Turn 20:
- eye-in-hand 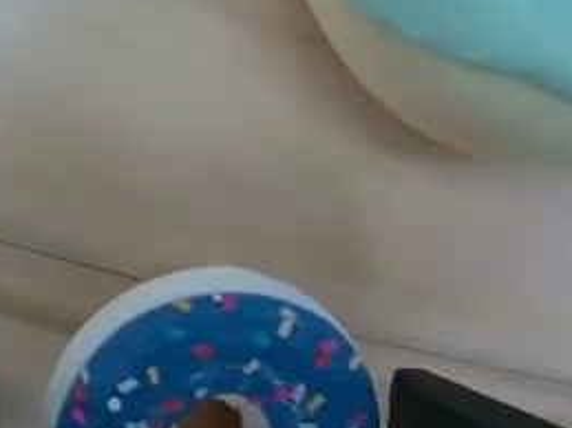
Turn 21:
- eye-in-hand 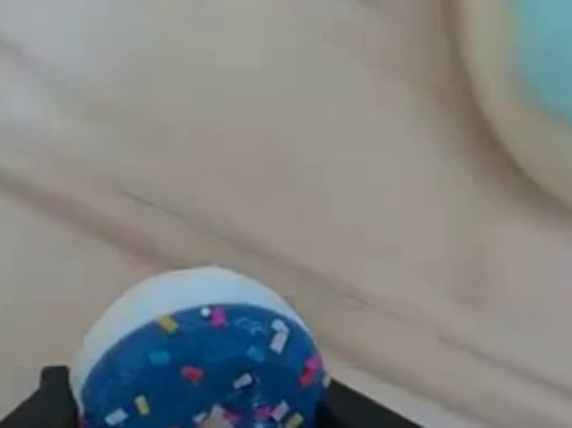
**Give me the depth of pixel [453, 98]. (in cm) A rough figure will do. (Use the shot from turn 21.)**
15

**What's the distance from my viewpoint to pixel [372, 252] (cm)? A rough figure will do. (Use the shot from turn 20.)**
11

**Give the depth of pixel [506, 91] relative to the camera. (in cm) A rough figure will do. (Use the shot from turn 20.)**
9

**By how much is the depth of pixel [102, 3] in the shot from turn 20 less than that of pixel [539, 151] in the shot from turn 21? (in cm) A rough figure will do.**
5

